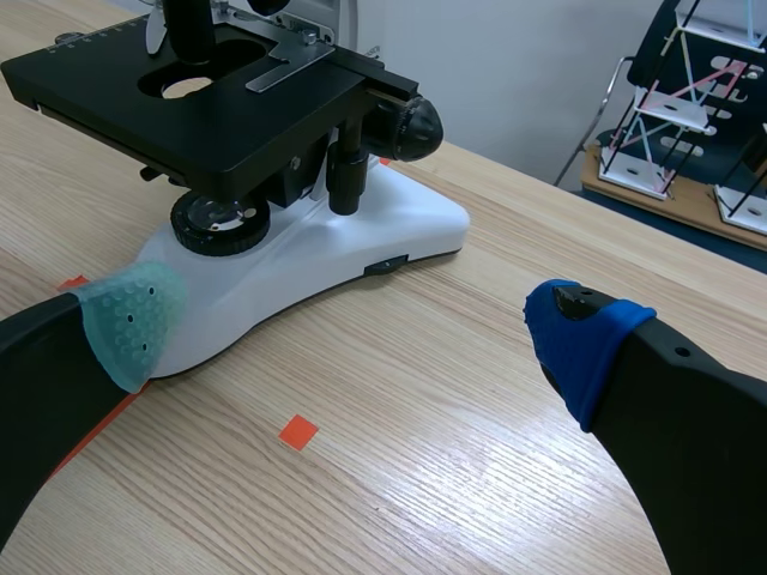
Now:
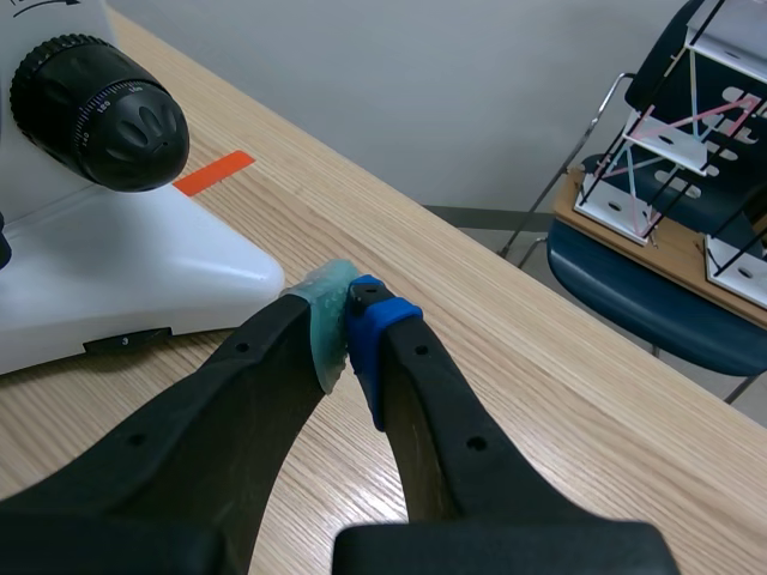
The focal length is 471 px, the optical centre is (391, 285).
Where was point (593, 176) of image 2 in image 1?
[610, 148]
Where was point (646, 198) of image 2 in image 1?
[658, 161]
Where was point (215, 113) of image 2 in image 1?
hidden
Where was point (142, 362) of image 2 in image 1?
[388, 282]
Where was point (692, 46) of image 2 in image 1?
[683, 27]
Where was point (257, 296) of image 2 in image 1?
[457, 229]
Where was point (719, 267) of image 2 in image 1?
[731, 209]
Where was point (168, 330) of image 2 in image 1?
[406, 256]
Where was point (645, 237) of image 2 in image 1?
[663, 193]
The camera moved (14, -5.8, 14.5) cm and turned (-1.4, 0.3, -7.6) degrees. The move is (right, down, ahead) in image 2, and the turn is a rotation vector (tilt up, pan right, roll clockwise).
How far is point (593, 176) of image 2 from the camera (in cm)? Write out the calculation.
In image 1: (610, 148)
Lens distortion: small
With the camera's turn undone = (610, 148) rotated by (1.4, -0.3, 7.6) degrees = (625, 166)
Shift in x = 625 - 593 = 32 px
Pixels from centre = 625 - 391 = 234 px
Depth = (focal length * move right - pixels from centre * move ahead) / shift = (471 * 14 - 234 * 14.5) / 32 = (6594 - 3393) / 32 = 3201 / 32 = 100.0 cm
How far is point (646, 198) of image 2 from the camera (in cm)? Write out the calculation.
In image 1: (658, 161)
Lens distortion: small
With the camera's turn undone = (658, 161) rotated by (1.4, -0.3, 7.6) degrees = (671, 186)
Shift in x = 671 - 646 = 25 px
Pixels from centre = 671 - 391 = 280 px
Depth = (focal length * move right - pixels from centre * move ahead) / shift = (471 * 14 - 280 * 14.5) / 25 = (6594 - 4060) / 25 = 2534 / 25 = 101.4 cm
